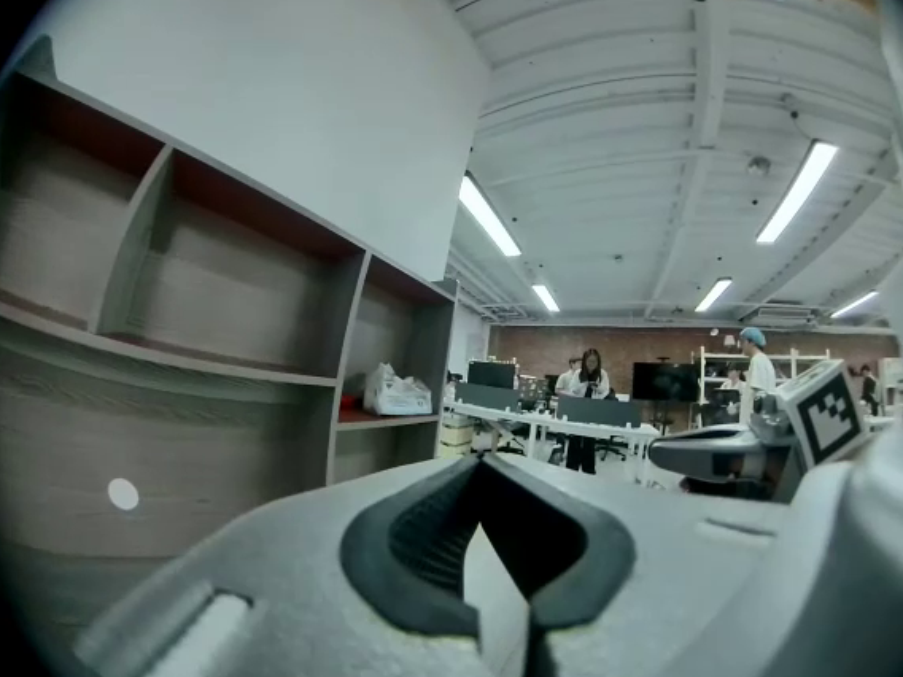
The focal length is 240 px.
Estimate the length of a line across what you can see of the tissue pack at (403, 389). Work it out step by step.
True size ≈ 13.7 cm
Edge pixels: (364, 389), (430, 389)
Apparent size = 430 − 364 = 66 px
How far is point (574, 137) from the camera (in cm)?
139.9
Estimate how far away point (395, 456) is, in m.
0.547
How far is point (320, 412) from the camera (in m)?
0.315
